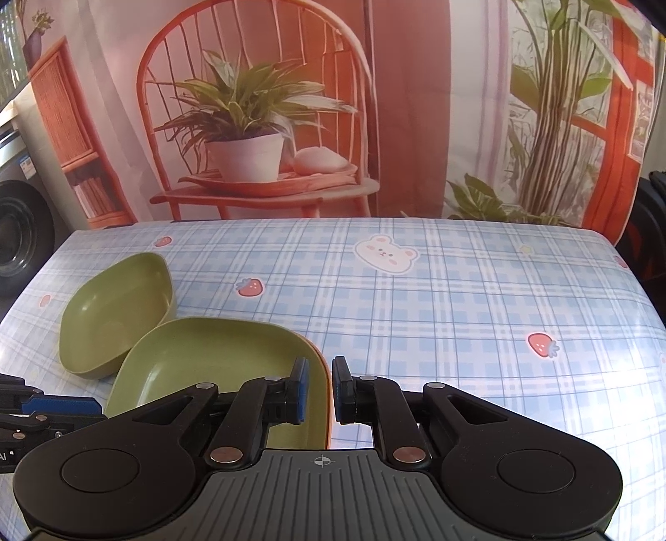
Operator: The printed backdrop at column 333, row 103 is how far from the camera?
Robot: 404 mm
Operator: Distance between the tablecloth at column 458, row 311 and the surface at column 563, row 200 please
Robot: 401 mm
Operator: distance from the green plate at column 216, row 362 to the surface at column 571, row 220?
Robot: 615 mm
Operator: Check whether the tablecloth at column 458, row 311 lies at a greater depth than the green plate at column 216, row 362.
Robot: yes
